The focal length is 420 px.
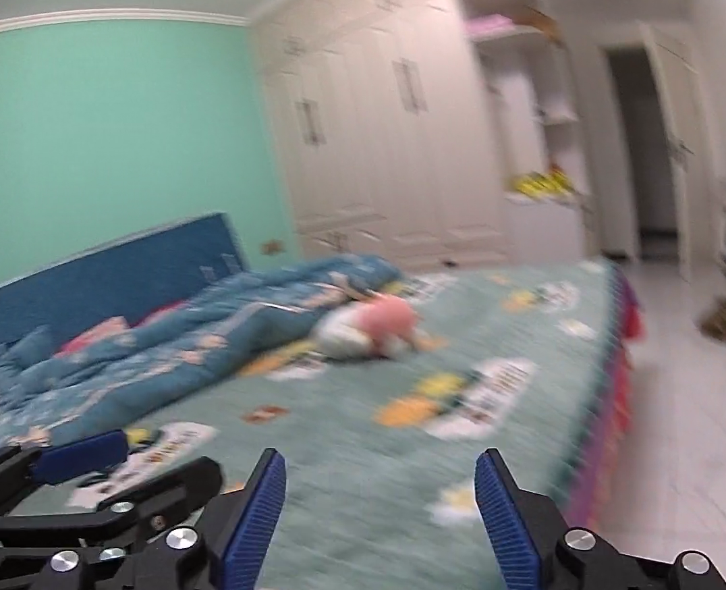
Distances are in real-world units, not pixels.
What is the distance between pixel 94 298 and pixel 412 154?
2016 millimetres

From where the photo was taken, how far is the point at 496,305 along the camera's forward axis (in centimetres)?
114.0

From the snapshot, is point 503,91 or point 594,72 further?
point 594,72

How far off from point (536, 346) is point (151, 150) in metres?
2.48

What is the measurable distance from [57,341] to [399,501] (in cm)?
205.7

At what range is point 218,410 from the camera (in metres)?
0.89

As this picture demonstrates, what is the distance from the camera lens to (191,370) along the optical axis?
1.05 m

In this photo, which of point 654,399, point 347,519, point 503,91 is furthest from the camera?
point 503,91

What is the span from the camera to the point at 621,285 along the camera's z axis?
3.750 feet

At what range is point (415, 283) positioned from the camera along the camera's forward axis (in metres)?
1.66

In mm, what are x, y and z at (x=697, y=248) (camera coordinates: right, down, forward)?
(2654, -484, 2532)

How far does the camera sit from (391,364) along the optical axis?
0.89 metres

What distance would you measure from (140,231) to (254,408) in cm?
187.3

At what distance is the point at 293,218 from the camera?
317.8 cm

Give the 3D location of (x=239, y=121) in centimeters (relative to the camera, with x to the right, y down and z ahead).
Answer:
(-90.4, -130.3, 281.6)

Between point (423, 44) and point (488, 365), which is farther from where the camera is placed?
point (423, 44)

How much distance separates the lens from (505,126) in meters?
2.30

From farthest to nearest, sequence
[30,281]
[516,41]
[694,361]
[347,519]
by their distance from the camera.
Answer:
[516,41] → [30,281] → [694,361] → [347,519]

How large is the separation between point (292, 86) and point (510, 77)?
1.53 m

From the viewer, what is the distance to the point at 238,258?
268.7 cm

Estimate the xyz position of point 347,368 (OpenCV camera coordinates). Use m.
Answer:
(-0.037, 0.168, 0.943)

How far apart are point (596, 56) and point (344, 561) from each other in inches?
160.18

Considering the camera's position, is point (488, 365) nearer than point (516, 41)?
Yes
